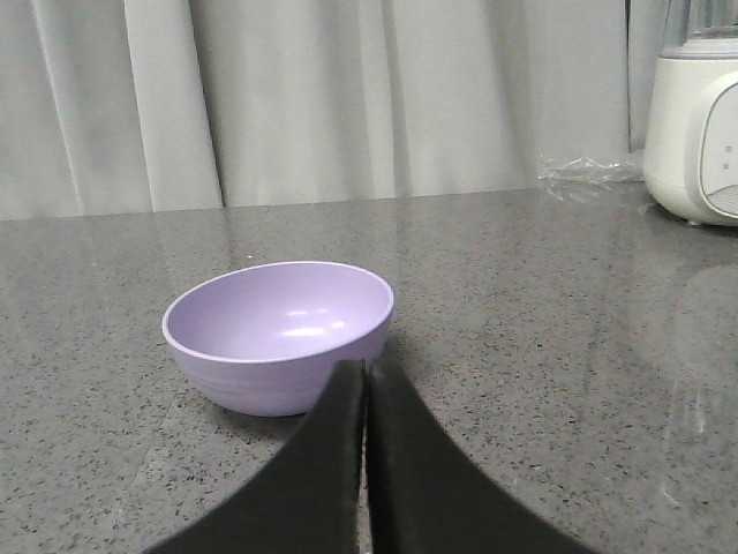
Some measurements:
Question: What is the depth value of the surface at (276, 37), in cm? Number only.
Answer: 73.7

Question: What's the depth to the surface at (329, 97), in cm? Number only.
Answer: 75.4

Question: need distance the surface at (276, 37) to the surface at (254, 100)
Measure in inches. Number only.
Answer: 3.3

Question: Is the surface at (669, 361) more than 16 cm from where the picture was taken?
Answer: Yes.

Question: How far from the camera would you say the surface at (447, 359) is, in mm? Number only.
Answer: 382

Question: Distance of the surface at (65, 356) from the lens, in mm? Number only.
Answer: 418

